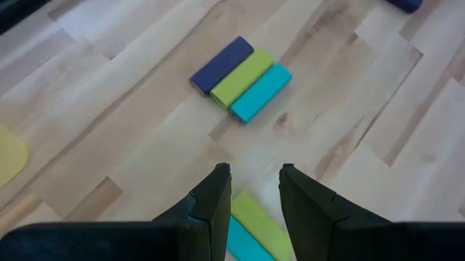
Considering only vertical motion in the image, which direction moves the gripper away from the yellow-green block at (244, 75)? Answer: down
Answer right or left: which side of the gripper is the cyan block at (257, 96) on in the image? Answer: right
